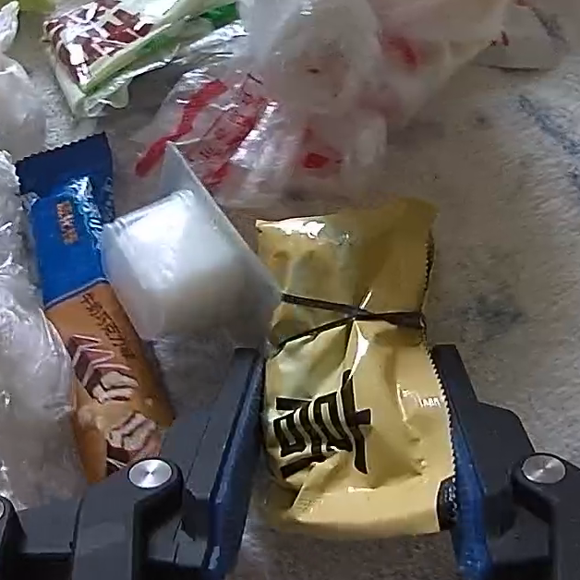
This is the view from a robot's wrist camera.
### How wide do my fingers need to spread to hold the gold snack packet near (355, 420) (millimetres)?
about 31 millimetres

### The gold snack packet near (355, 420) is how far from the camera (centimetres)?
about 9.4 centimetres

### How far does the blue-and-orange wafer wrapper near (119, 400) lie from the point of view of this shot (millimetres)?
about 108 millimetres

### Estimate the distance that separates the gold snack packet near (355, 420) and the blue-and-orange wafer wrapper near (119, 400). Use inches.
about 2.0 inches

